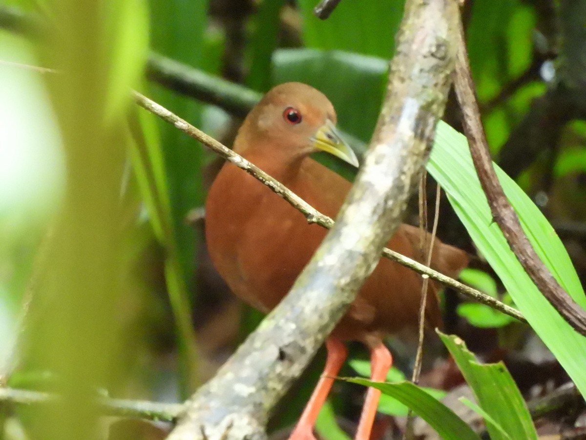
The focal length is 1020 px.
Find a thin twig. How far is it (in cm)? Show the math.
Pixel: (309, 209)
Endpoints: (134, 95), (526, 320)
Span in the image = √((526 − 134)² + (320 − 95)²) = 452 px
True span ≈ 17.0 cm
Distance from the camera = focal length × true span / span in the image = 1020 × 17.0 / 452 = 38.4 cm
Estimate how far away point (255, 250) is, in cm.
49.9
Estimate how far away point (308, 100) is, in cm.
51.2
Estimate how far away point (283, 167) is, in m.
0.514
